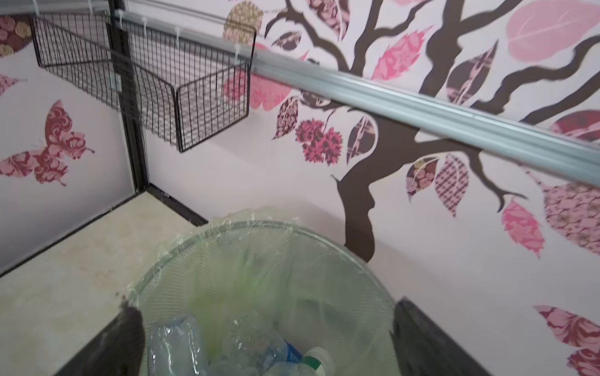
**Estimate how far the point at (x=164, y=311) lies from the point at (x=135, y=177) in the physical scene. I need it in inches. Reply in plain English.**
A string stretched from the point at (x=135, y=177) to the point at (x=164, y=311) would measure 22.8 inches.

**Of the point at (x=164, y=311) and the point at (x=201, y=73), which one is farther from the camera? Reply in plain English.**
Of the point at (x=201, y=73) and the point at (x=164, y=311), the more distant from the viewpoint is the point at (x=201, y=73).

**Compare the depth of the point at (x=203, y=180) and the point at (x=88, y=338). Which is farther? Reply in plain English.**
Between the point at (x=203, y=180) and the point at (x=88, y=338), the more distant from the lens is the point at (x=203, y=180).

